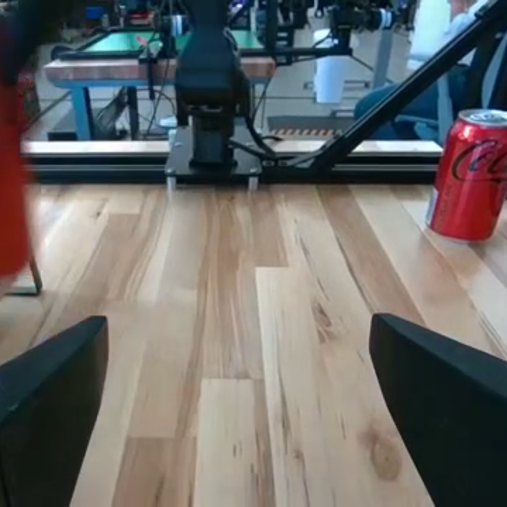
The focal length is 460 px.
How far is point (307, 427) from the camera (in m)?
0.28
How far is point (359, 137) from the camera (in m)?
0.58
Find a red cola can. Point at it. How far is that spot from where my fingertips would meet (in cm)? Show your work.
Where the fingertips would meet: pixel (244, 337), depth: about 11.0 cm
Red cola can: pixel (485, 142), depth: about 41.6 cm
Ahead = object depth - fingertip depth = 41.6 - 11.0 = 30.6 cm
Right of the fingertips: about 25.1 cm
Down from the fingertips: about -12.5 cm
Total distance = sqrt(ahead^2 + right^2 + down^2) = sqrt(30.6^2 + 25.1^2 + (-12.5)^2) = 41.5 cm
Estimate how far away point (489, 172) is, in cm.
42.9
